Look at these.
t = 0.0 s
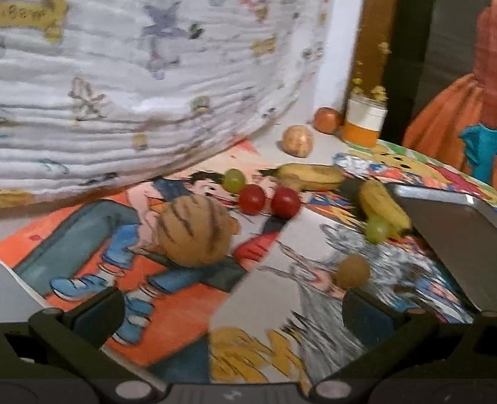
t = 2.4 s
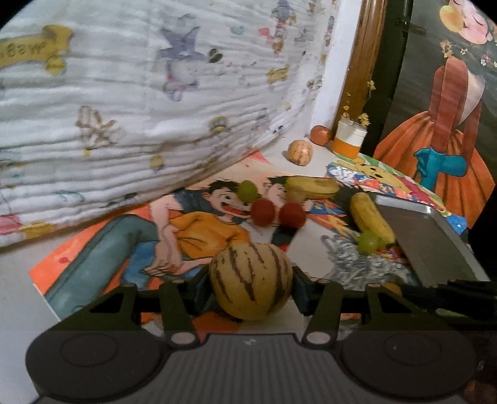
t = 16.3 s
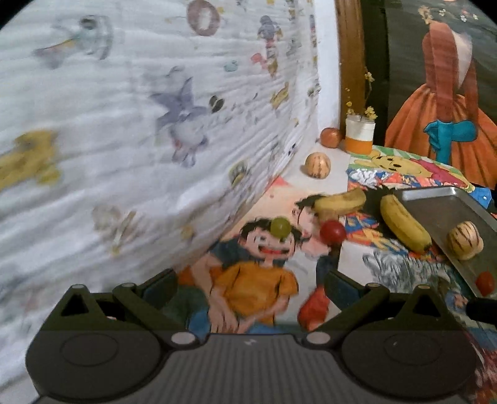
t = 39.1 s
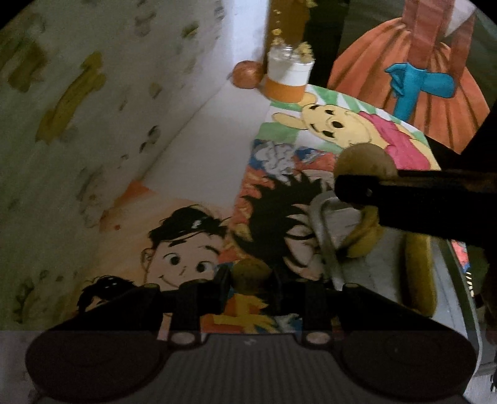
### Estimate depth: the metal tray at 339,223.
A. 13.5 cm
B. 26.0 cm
B

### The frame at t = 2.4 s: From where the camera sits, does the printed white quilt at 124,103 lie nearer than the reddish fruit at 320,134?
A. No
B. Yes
B

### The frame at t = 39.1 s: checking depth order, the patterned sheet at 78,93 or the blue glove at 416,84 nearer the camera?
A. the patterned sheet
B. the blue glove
A

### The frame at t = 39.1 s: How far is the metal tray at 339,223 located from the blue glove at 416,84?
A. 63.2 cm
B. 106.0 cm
A

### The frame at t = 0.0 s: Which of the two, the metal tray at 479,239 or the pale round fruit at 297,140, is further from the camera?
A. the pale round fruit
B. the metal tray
A

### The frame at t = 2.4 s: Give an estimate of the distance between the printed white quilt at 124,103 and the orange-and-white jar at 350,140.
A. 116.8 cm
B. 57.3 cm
B

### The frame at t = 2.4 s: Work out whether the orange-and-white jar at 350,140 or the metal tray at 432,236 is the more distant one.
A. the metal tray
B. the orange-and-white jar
B

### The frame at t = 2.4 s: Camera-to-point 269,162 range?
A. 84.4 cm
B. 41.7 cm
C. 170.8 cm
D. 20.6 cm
B

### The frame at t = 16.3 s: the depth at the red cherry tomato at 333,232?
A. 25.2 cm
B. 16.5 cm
A

